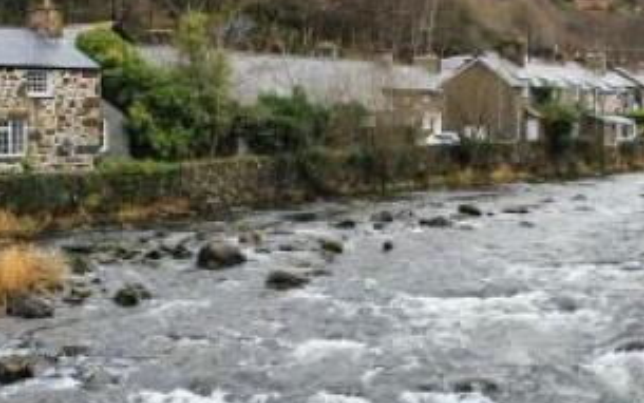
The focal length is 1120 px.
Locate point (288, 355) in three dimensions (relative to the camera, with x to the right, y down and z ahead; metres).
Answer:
(-0.73, 3.33, 24.19)

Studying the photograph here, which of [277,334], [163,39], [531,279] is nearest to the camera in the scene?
[277,334]

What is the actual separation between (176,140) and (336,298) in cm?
2218

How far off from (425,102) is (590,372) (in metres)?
51.7

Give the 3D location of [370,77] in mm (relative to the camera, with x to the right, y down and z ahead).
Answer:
(2771, -7007, 64012)

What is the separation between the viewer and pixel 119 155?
5138cm

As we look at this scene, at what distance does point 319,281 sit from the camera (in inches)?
1291

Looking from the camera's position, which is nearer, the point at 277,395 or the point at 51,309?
the point at 277,395

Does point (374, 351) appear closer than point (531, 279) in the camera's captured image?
Yes

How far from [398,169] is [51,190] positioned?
22.0m

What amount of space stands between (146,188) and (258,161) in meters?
7.18

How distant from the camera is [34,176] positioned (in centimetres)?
4239

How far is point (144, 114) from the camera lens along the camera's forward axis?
50801 mm

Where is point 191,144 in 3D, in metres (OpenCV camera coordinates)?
(-5.91, -2.56, 51.75)

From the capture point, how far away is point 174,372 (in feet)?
75.4

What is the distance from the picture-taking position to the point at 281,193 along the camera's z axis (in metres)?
53.4

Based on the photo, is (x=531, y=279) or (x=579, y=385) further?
(x=531, y=279)

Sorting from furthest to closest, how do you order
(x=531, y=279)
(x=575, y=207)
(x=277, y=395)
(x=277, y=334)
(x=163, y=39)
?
(x=163, y=39) → (x=575, y=207) → (x=531, y=279) → (x=277, y=334) → (x=277, y=395)

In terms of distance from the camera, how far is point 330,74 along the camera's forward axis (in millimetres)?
63625

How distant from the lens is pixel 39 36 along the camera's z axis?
165 feet

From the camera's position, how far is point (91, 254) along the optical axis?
36981mm

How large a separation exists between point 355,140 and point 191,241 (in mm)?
20658

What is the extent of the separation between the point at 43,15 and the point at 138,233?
45.5ft
